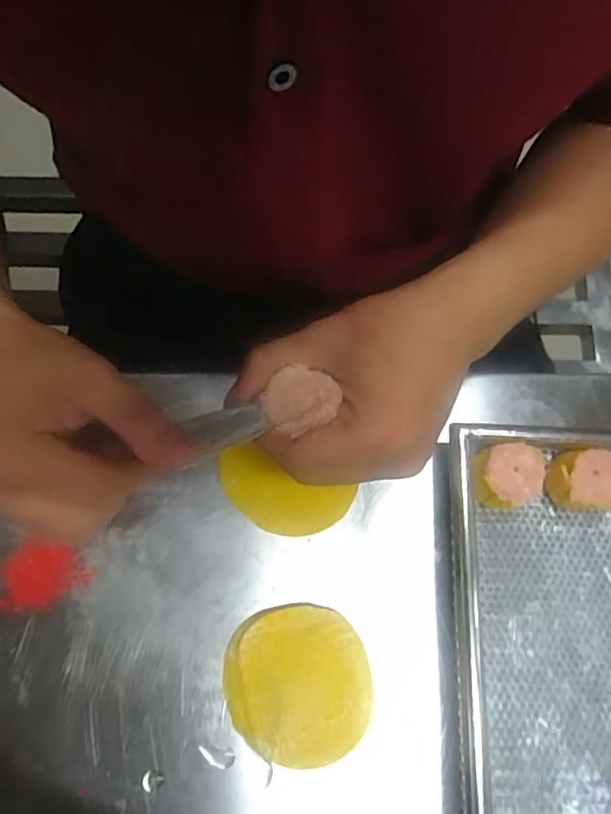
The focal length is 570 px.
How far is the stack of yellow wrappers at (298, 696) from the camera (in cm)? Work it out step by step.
Edge pixels: (298, 603), (298, 770)
Physical size ~ 9.1 cm
Size in the image = 770 - 603 = 167 px
Distance = focal length * physical size / size in the image = 570 * 9.1 / 167 = 31.1 cm
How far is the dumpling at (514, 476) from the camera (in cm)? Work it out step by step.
Edge pixels: (473, 476), (545, 476)
Physical size ~ 4.2 cm
Size in the image = 545 - 473 = 72 px
Distance = focal length * physical size / size in the image = 570 * 4.2 / 72 = 33.2 cm
